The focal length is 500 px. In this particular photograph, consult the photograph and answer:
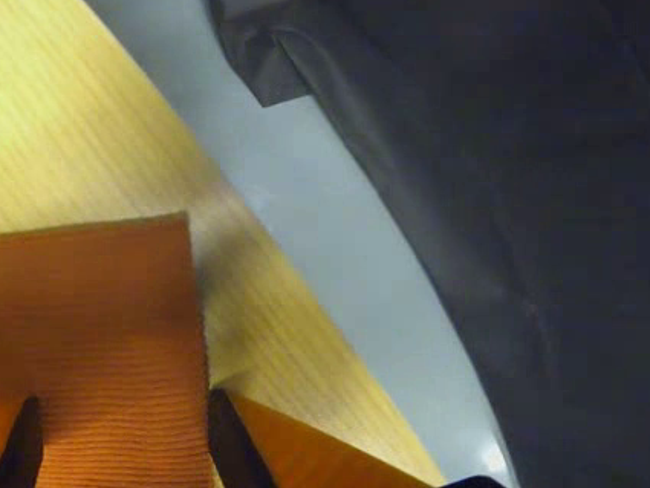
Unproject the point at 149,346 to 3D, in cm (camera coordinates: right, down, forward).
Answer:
(-4.1, 2.9, 11.4)

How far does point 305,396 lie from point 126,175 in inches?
3.24

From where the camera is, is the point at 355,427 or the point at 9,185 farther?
the point at 355,427

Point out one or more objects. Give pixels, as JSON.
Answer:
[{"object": "pale floor", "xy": [338, 231]}]

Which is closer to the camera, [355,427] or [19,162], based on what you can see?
[19,162]

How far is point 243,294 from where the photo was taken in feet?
0.395

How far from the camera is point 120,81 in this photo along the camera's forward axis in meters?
0.102

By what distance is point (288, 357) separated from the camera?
127 millimetres

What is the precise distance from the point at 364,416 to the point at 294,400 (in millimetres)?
24

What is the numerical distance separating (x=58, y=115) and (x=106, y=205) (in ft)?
0.090

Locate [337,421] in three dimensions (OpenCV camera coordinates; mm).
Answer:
(8, 57, 136)

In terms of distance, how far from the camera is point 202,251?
0.115 m

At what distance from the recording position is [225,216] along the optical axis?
0.377 ft

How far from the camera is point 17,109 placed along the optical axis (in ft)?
0.311

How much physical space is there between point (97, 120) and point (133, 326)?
5.8 cm

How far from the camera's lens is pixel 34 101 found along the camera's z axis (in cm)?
9.6

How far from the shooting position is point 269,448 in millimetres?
102
